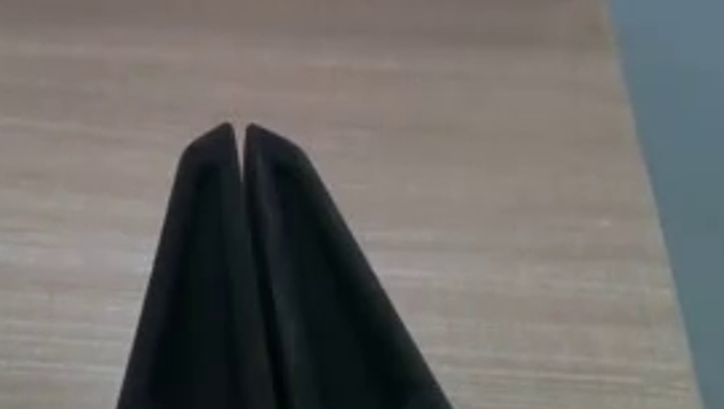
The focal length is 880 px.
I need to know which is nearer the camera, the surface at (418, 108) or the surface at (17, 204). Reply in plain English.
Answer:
Of the two, the surface at (418, 108) and the surface at (17, 204), the one nearest the camera is the surface at (17, 204).
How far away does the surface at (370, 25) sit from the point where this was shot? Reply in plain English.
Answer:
In camera coordinates, the surface at (370, 25) has a depth of 54.6 centimeters.
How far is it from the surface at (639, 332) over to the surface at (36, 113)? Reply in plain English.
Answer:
The 3D distance between the surface at (639, 332) and the surface at (36, 113) comes to 33.8 centimeters.
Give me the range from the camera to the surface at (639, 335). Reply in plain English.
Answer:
The estimated depth of the surface at (639, 335) from the camera is 47.4 centimeters.
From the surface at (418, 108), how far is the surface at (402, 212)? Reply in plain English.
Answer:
distance from the surface at (418, 108) to the surface at (402, 212) is roughly 7.1 centimeters
